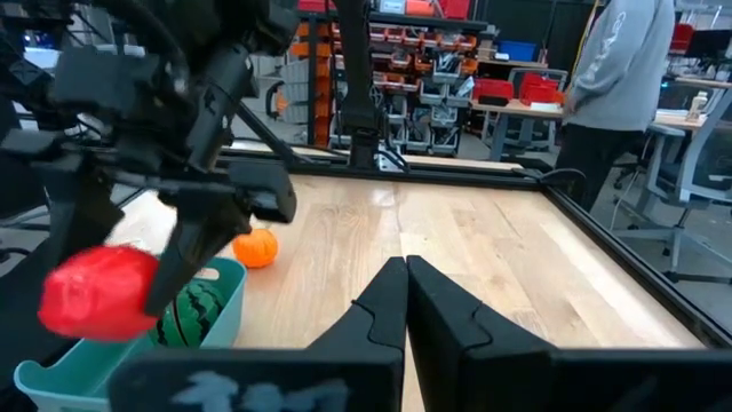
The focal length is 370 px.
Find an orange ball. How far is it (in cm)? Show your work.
Location: (255, 245)
Opposite edges: (233, 248), (277, 248)
Apparent size = 277 - 233 = 44 px
Physical size ≈ 5.0 cm
Distance = focal length · physical size / apparent size = 370 · 5.0 / 44 = 42.0 cm
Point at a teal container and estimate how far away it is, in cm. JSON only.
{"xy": [82, 377], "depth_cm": 27.1}
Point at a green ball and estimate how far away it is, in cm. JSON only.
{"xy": [191, 314], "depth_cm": 29.0}
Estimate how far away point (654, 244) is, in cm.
236.6
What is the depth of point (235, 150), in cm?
76.7
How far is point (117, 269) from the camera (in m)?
0.207
